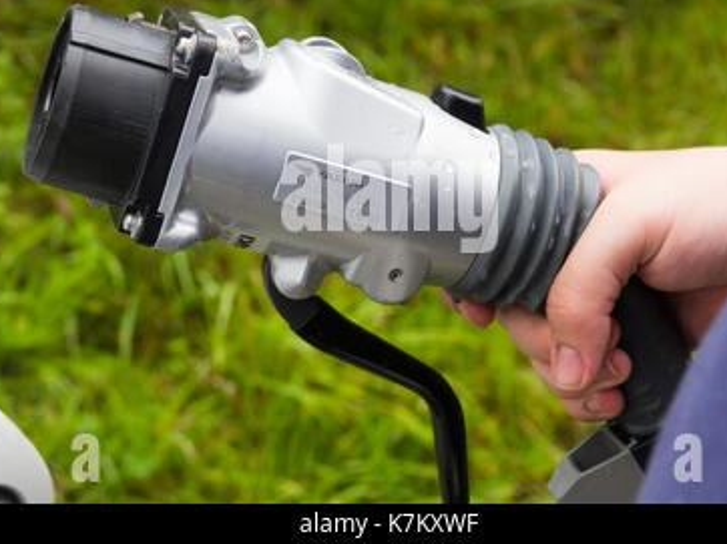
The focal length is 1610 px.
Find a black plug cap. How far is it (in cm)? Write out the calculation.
Location: (99, 105)
Edge pixels: (77, 191), (121, 19)
Size in the image = √((121 − 77)² + (191 − 19)²) = 178 px
Physical size ≈ 7.0 cm
Distance from the camera = focal length × physical size / size in the image = 1610 × 7.0 / 178 = 63.3 cm
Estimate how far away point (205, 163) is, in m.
0.638
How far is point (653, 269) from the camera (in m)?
0.745
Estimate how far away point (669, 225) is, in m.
0.729
